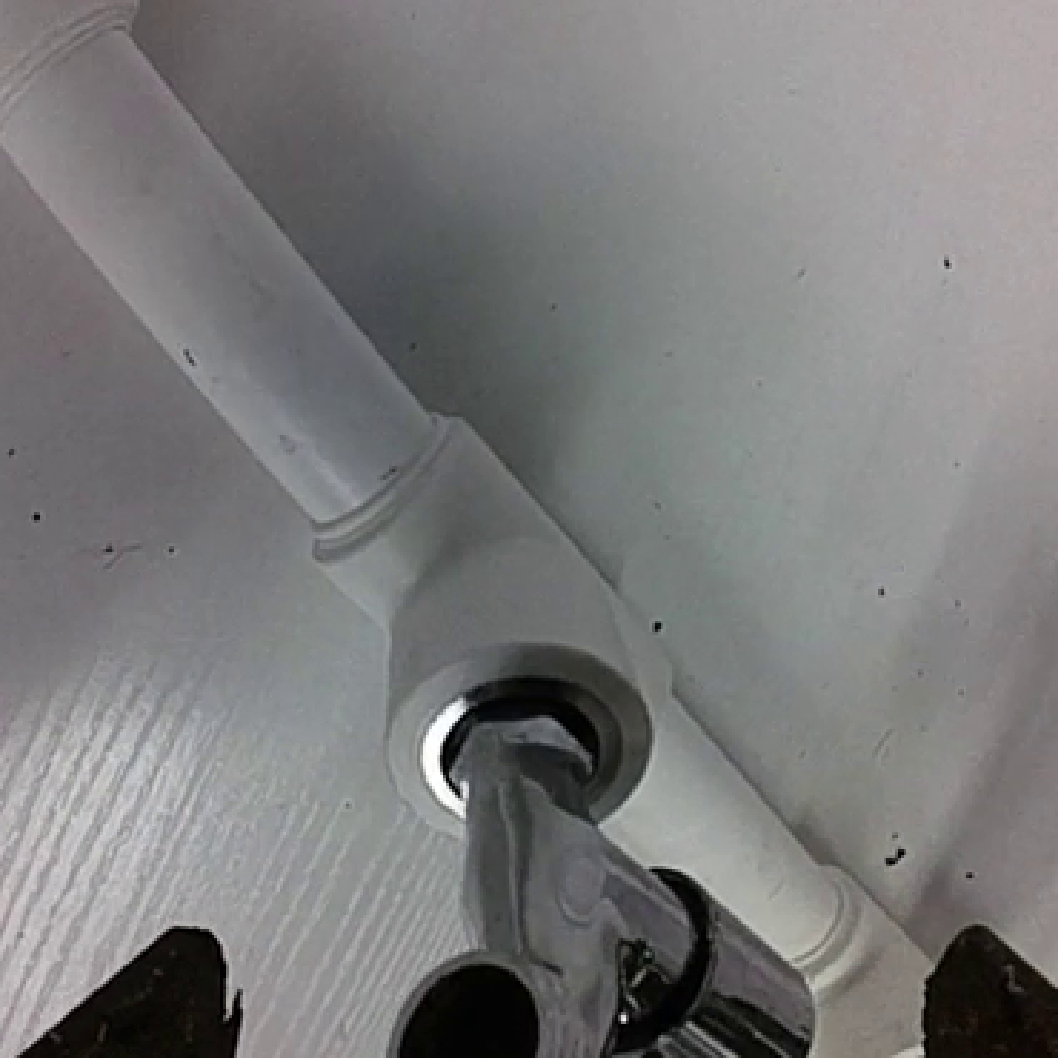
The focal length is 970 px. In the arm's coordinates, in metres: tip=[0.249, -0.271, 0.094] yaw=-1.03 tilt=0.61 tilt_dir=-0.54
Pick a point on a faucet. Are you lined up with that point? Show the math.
Faucet: pixel (607, 967)
Where the gripper would land if lowered straight down: (591, 978)
Error right in the image ~ 0.002 m
Error up in the image ~ 0.001 m
Image right, in the arm's axes = (cos(yaw), sin(yaw)) = (cos(-1.03), sin(-1.03)) = (0.515, -0.857)
Image up, in the arm's axes = (-sin(yaw), cos(yaw)) = (0.857, 0.515)
Move = error right * image right + error up * image up = 0.002 * (0.515, -0.857) + 0.001 * (0.857, 0.515) = (0.002, -0.001) m
Goal = tip + move = (0.249, -0.271) + (0.002, -0.001) = (0.251, -0.272) m
Distance to move = sqrt(0.002**2 + (-0.001)**2) = 0.002 m
Lined up (within 0.02 m)? 0.002 < 0.02, so yes
